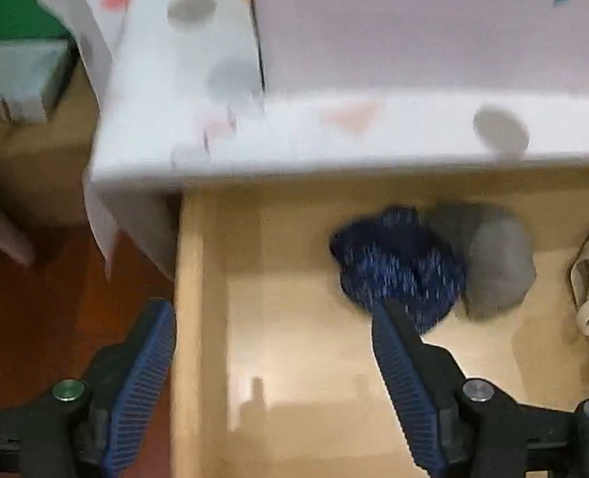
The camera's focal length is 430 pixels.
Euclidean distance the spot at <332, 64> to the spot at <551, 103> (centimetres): 12.7
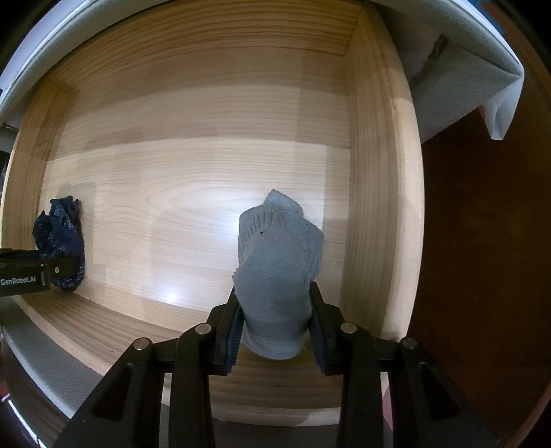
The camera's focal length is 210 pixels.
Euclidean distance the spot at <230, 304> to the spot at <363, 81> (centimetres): 16.1
